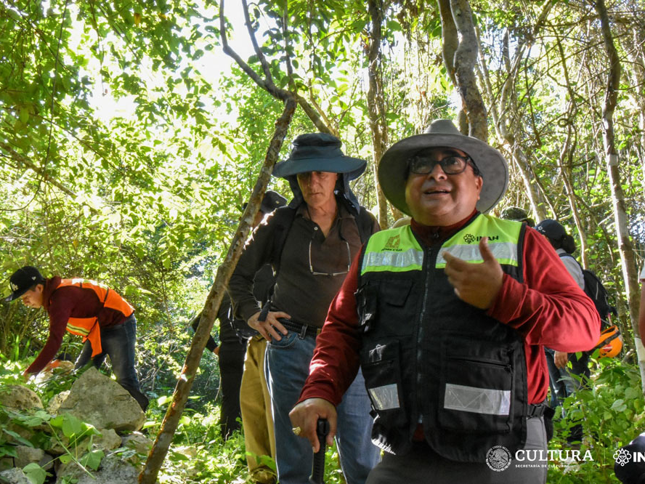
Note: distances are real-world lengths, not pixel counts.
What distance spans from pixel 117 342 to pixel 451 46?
417 cm

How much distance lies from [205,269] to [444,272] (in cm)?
1523

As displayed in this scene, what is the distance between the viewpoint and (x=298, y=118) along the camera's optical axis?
13.5m

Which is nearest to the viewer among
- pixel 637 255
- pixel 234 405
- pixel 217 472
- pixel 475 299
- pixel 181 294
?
pixel 475 299

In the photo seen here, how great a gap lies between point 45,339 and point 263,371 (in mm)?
10341

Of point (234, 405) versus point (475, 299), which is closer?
point (475, 299)

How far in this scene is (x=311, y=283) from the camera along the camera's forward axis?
323 cm

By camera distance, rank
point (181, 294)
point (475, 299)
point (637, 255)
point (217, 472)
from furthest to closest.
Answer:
point (181, 294)
point (637, 255)
point (217, 472)
point (475, 299)

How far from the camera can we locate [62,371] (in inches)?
255

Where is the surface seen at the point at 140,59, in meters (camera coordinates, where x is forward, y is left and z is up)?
(5.65, 1.65, 1.65)

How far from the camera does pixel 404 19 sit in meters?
5.95

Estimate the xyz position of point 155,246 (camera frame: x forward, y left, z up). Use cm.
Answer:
(1350, 361, -10)

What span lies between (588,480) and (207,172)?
574cm

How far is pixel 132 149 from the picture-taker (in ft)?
22.0

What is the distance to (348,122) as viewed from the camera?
6759 millimetres

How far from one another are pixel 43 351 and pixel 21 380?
29 cm

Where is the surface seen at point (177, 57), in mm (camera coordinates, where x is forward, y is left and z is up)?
(5386, 1251, 1596)

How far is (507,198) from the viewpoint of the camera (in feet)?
23.6

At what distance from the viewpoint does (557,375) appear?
5.30 m

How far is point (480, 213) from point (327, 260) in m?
1.28

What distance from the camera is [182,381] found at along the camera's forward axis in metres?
3.16

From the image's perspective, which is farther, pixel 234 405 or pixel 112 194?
pixel 112 194

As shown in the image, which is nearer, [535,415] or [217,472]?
[535,415]
